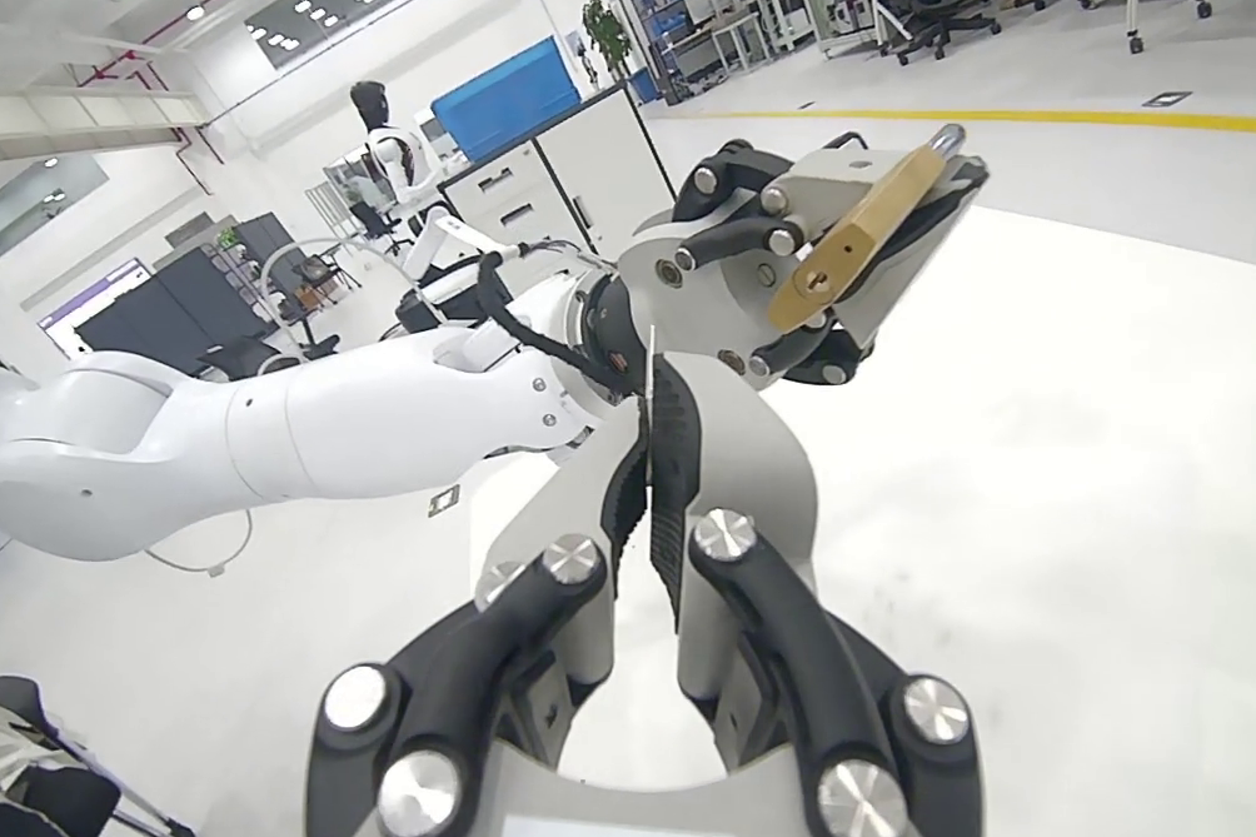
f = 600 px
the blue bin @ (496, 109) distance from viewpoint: 2.22 m.
